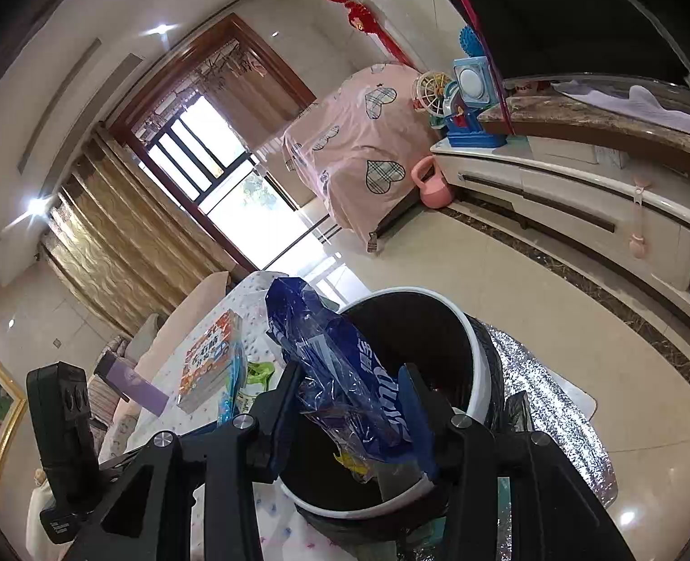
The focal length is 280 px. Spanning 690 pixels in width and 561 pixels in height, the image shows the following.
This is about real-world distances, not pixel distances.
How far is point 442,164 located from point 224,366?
1.183 metres

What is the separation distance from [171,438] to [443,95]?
1.361 m

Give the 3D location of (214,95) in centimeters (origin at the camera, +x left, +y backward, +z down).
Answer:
(157.2, -254.7, -226.5)

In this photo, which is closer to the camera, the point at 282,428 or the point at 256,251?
the point at 282,428

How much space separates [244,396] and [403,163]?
49.23 inches

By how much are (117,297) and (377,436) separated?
2926mm

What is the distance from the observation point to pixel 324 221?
2.473 metres

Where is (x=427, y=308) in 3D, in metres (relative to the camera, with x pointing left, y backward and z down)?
(-0.071, -0.230, 0.023)

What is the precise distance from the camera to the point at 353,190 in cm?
129.5

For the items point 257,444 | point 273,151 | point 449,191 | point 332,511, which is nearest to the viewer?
point 257,444

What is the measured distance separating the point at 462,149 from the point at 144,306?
2739 mm

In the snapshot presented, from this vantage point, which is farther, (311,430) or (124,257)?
(124,257)

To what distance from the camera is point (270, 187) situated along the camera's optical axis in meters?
3.394

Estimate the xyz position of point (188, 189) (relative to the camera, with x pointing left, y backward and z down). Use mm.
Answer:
(2095, -3169, -1241)

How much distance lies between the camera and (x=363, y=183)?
4.212 ft

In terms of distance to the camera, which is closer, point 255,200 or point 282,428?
point 282,428

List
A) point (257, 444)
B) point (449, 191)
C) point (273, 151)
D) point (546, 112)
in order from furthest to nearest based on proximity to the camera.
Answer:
1. point (273, 151)
2. point (449, 191)
3. point (546, 112)
4. point (257, 444)

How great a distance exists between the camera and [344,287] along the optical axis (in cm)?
139.5

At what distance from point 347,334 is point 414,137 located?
1.320 meters

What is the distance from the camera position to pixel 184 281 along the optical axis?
216.4 centimetres

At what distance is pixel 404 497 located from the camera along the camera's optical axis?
0.115 meters

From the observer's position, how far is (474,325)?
17.6 centimetres

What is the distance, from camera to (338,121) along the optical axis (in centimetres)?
143.8
